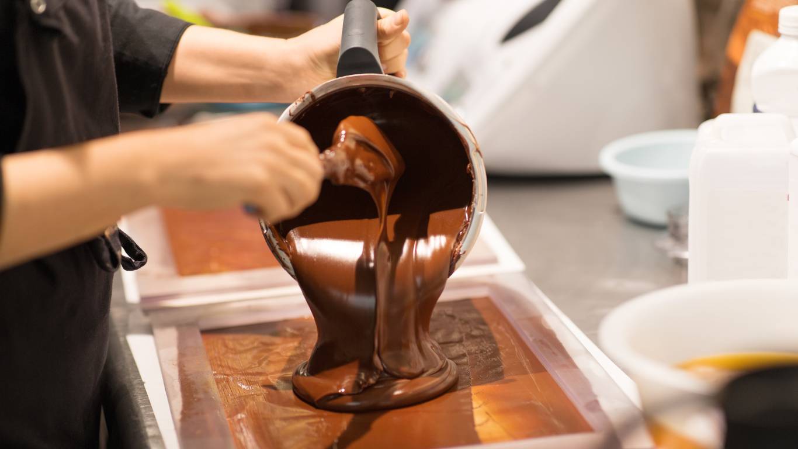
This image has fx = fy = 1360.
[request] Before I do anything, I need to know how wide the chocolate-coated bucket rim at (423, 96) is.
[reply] 17.7 centimetres.
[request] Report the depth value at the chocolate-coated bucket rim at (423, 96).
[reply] 105.6 centimetres.
